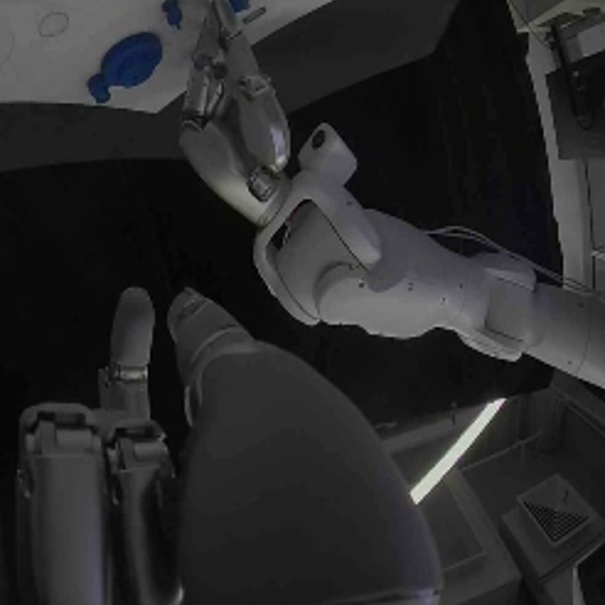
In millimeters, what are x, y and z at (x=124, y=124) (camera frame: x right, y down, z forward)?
(-246, -227, 428)

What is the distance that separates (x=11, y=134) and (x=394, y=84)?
1184 mm

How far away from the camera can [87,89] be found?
284 millimetres

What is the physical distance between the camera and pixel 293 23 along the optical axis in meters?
0.381

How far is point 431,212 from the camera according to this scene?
1.233 meters

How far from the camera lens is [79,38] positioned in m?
0.207

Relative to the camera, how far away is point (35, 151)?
32.7 centimetres

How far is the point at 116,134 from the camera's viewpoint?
443 millimetres

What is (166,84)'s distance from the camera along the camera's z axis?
382 mm

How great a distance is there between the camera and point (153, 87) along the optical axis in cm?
37.1

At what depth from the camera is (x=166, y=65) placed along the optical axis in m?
0.336

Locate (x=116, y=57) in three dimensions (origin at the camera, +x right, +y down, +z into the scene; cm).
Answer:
(-15.2, -19.2, 25.0)

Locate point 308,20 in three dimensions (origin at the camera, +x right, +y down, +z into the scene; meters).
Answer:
(0.029, -0.287, 0.389)
